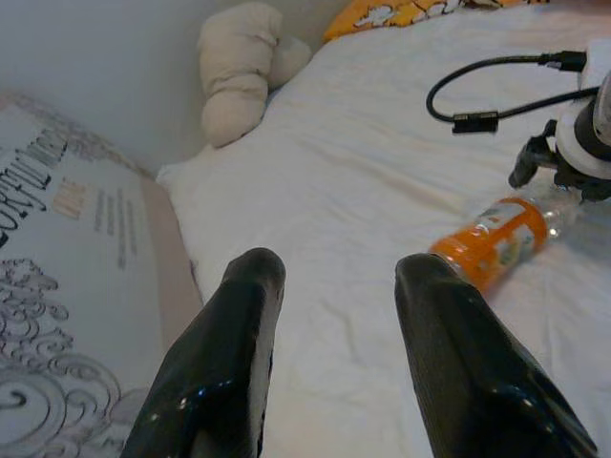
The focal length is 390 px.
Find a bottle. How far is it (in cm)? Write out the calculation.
Position in the image: (516, 226)
Edge pixels: (492, 206), (530, 255)
Size in the image = sqrt((530 - 492)**2 + (255 - 206)**2) = 62 px
Real size ~ 5.5 cm
Distance from the camera = focal length * real size / size in the image = 390 * 5.5 / 62 = 34.6 cm
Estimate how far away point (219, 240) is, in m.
0.69
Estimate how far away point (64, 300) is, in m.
0.39
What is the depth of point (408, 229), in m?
0.46
